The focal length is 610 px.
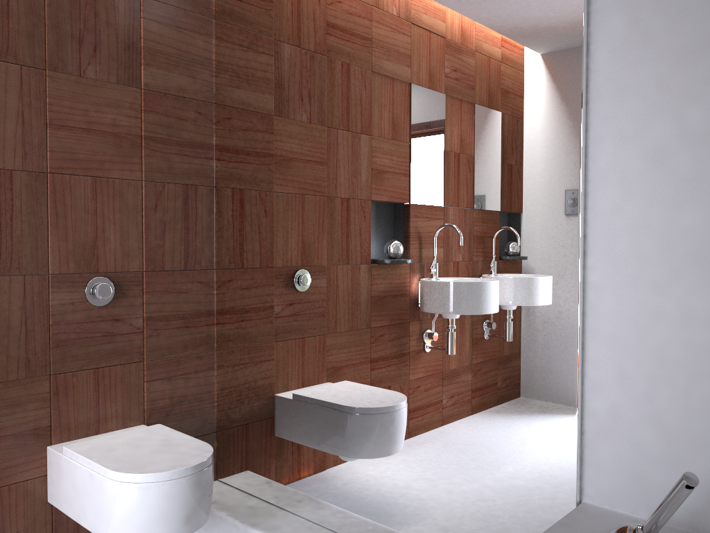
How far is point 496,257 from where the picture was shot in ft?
5.09

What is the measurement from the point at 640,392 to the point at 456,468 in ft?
1.75

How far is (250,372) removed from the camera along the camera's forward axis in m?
2.24

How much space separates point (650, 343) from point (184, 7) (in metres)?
1.92

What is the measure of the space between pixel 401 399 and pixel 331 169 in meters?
0.74

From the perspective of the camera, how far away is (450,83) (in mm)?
1632

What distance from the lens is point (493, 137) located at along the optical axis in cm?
155

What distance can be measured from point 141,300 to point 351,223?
83 cm

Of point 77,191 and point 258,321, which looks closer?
point 77,191

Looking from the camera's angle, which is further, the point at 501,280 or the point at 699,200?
the point at 501,280

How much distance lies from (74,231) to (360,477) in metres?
1.20

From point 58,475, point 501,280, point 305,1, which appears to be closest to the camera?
point 501,280

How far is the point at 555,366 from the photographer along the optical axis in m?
1.45

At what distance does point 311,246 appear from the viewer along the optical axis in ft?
6.59

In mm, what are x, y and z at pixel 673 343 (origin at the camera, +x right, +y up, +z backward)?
(671, -163, -1295)

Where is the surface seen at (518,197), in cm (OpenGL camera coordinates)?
(40, 17, -150)

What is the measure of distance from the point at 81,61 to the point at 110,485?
131 centimetres

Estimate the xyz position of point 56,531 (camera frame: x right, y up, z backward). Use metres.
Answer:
(-0.96, -0.85, -1.97)

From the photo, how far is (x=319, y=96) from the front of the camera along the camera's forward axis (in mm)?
1966

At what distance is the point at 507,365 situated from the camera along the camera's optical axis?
1537 mm

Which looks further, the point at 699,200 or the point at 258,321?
the point at 258,321

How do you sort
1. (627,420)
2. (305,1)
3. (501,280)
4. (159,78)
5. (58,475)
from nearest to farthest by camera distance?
(627,420) → (501,280) → (58,475) → (305,1) → (159,78)

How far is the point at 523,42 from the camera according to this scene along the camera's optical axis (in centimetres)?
149
